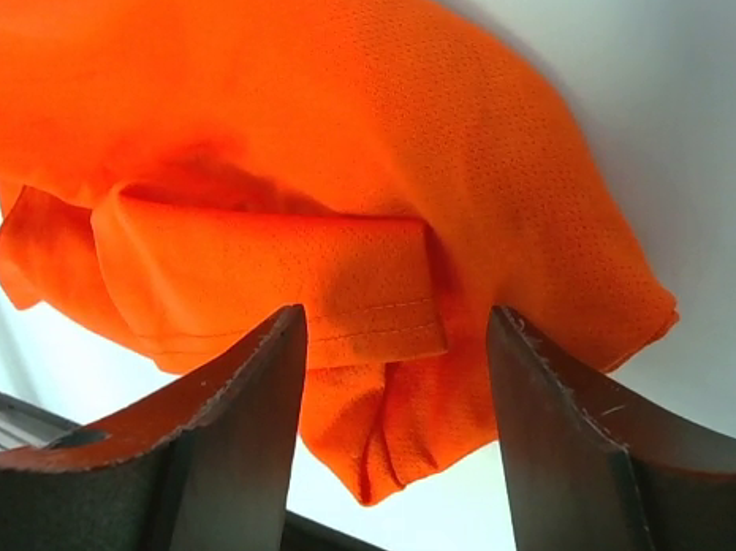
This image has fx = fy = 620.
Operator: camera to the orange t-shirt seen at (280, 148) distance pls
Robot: That's 167 mm.
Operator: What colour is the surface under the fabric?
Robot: The surface is white or pale grey.
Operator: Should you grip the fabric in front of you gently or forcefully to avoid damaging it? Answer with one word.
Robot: Gently
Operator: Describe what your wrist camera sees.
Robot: A crumpled piece of bright orange fabric with stitched hems lies on a pale, smooth surface. The two dark fingers of my gripper reach in from the bottom of the view, open on either side of part of the fabric.
